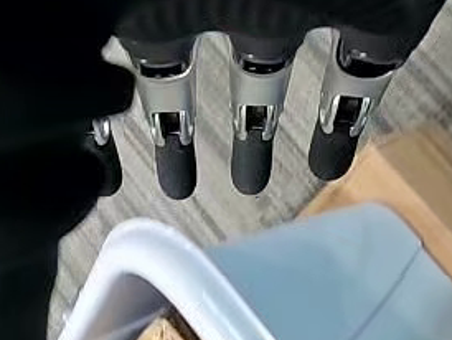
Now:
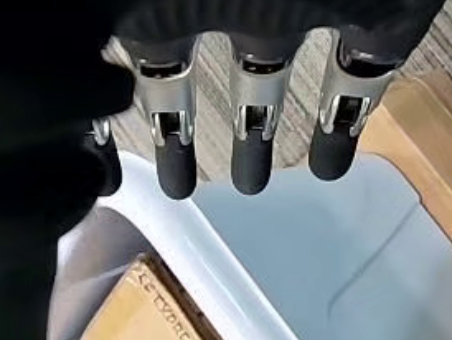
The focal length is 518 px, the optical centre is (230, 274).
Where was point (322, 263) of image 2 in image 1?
[334, 313]
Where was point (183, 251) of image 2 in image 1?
[206, 310]
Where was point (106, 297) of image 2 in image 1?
out of view
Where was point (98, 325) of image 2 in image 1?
out of view
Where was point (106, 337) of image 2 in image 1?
out of view
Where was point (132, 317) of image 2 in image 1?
out of view
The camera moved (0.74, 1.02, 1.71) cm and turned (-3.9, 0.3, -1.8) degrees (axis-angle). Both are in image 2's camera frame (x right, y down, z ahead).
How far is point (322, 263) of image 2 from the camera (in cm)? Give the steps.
In image 1: (334, 313)
Lens distortion: small
Corrected for the turn = (334, 313) rotated by (3.9, -0.3, 1.8) degrees = (330, 281)
Disparity in y = 281 - 263 = 18 px
Pixels from centre = 281 - 274 = 7 px
Depth = (focal length * move down - pixels from centre * move ahead) / disparity = (518 * 1.02 - 7 * 1.71) / 18 = (528.36 - 11.97) / 18 = 516.39 / 18 = 28.7 cm
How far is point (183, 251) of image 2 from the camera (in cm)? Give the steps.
In image 1: (206, 310)
Lens distortion: small
Corrected for the turn = (206, 310) rotated by (3.9, -0.3, 1.8) degrees = (203, 274)
Disparity in y = 274 - 251 = 23 px
Pixels from centre = 274 - 274 = 0 px
Depth = (focal length * move down - pixels from centre * move ahead) / disparity = (518 * 1.02 - 0 * 1.71) / 23 = (528.36 - 0) / 23 = 528.36 / 23 = 23.0 cm
